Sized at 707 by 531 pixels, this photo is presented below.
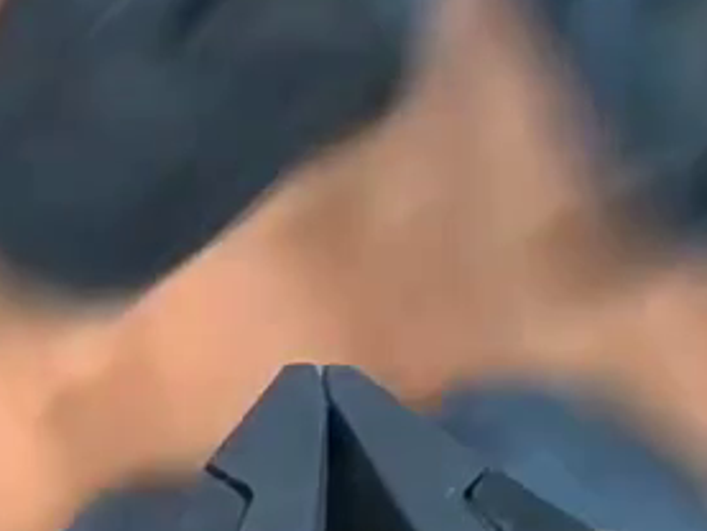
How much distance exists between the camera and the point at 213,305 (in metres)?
0.344

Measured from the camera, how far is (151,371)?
343mm

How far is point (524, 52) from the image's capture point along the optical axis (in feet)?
1.124

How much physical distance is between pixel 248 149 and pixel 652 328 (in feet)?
0.544

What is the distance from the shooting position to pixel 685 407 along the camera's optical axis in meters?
0.320

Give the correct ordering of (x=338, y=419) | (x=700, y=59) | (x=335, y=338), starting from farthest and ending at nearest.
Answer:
(x=335, y=338), (x=700, y=59), (x=338, y=419)

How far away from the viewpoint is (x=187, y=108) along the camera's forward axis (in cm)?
29.5

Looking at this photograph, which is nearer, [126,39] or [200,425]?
[126,39]

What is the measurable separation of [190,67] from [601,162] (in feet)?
0.531

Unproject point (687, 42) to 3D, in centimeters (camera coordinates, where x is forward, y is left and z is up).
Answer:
(25.1, -9.5, 6.4)

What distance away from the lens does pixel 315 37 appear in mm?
290

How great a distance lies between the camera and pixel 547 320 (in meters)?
0.329

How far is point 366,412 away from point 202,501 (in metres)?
0.027

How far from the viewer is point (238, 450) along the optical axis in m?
0.078

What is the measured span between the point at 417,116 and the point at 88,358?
0.173 meters

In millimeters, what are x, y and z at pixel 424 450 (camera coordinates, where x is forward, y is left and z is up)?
(81, -6, -18)

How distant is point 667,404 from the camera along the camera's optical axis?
1.052ft

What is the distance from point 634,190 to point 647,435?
0.301 feet

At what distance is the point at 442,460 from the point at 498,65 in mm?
287

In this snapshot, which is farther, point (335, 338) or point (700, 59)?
point (335, 338)

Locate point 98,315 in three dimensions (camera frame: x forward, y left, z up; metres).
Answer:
(0.349, 0.111, -0.022)

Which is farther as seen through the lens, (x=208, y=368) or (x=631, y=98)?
(x=208, y=368)

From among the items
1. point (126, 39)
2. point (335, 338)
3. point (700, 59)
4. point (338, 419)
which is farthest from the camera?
point (335, 338)
